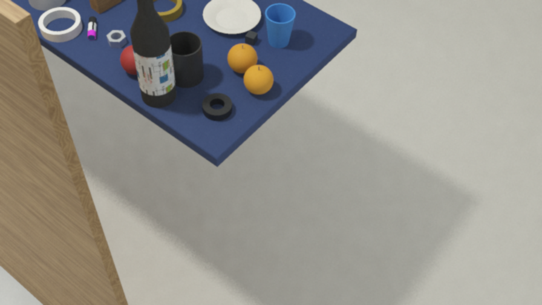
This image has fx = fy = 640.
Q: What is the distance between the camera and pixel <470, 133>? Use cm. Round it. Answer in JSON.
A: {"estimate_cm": 250}
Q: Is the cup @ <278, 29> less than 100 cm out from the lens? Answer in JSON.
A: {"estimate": false}
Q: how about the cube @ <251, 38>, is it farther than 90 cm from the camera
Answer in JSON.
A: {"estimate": true}
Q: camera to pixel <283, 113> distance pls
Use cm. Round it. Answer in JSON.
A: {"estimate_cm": 252}
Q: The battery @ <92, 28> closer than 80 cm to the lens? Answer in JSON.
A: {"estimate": false}
